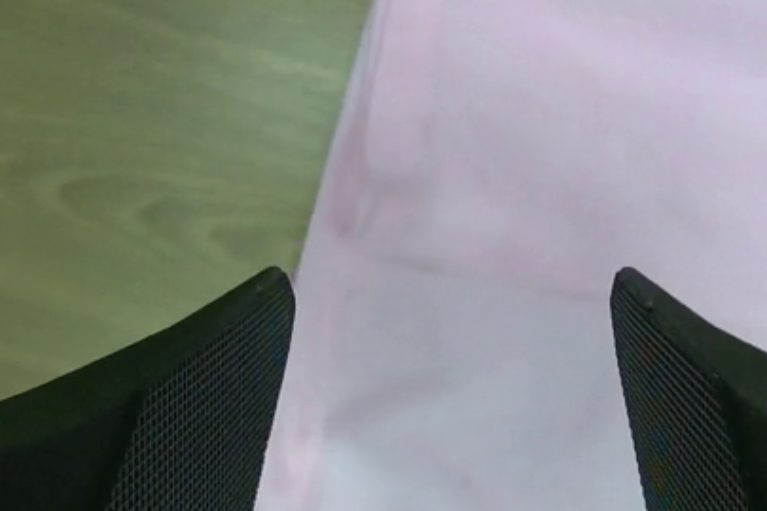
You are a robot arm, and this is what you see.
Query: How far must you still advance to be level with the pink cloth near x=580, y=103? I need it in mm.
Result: Estimated 93mm.
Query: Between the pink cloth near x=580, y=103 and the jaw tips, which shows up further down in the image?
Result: The jaw tips are further down in the image.
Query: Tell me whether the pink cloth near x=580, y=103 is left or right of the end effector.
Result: From what I can see, right.
